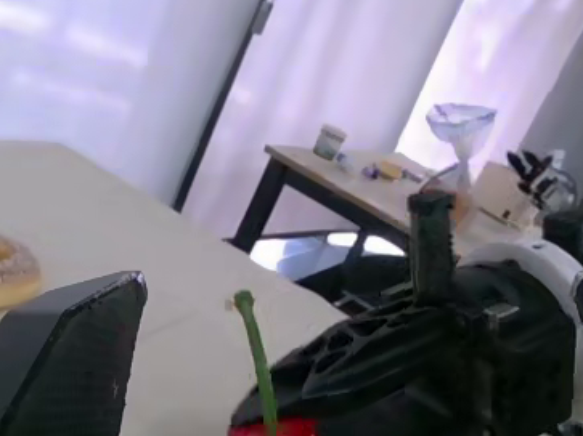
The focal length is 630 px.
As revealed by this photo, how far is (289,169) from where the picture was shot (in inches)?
58.70

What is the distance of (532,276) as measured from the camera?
211 millimetres

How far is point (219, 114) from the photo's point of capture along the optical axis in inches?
57.48

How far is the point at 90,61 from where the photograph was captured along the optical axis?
3.525 ft

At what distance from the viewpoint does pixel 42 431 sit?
64 millimetres

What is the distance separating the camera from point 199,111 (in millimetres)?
1421

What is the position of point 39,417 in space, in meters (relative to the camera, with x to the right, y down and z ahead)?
(-0.026, 0.020, 0.064)

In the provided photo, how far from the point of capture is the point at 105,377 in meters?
0.081

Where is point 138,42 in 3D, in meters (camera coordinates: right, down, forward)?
(-0.274, -0.316, 1.153)

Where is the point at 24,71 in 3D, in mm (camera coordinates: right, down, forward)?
(-404, -223, 971)

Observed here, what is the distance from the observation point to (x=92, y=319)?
78 millimetres

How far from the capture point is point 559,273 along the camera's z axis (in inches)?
8.13
